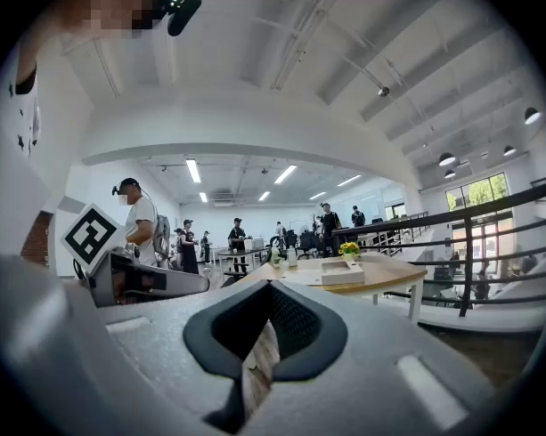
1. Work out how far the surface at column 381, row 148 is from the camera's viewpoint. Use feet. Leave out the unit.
9.4
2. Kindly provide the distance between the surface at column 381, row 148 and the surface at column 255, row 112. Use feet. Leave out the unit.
11.6
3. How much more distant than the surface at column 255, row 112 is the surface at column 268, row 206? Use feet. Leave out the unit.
14.8
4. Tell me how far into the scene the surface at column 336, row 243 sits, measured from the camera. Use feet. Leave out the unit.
6.1
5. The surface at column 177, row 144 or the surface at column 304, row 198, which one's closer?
surface at column 177, row 144
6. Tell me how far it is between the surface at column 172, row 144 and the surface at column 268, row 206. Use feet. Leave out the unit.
16.4
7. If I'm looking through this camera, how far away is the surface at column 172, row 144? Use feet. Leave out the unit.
3.9
